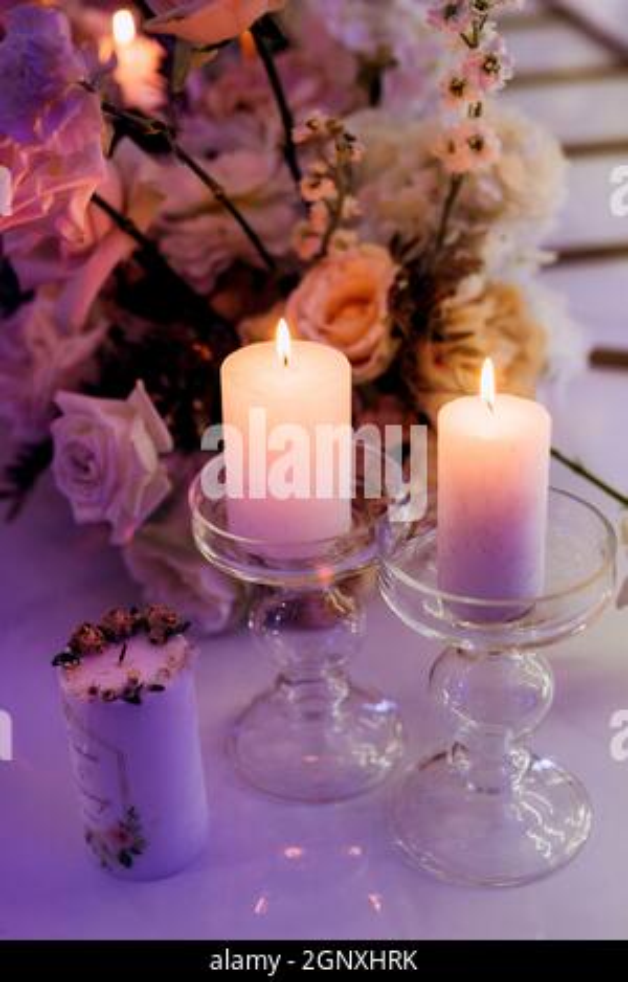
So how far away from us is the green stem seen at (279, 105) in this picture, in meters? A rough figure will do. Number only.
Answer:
1.01
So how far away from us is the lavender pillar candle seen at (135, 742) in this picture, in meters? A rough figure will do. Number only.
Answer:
0.87
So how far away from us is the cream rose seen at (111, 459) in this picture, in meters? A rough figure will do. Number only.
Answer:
1.00
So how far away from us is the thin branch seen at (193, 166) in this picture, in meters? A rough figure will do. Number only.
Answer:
0.96
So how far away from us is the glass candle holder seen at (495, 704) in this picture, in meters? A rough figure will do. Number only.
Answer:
0.90
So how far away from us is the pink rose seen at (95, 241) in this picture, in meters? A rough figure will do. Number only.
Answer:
1.03
